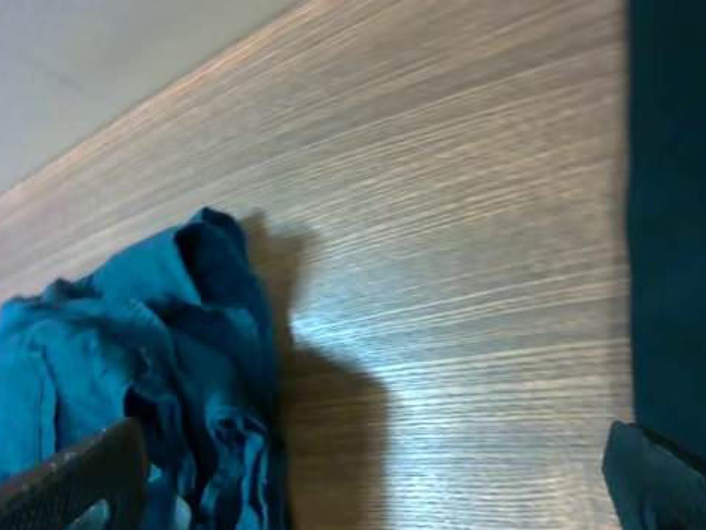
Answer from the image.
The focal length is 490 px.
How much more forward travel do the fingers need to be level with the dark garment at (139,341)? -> 12.6 cm
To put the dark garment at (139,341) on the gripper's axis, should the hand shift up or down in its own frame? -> Down
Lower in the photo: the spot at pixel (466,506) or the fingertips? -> The spot at pixel (466,506)
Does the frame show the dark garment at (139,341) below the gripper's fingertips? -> No
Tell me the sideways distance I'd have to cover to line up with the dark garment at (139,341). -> Left: 12.2 cm
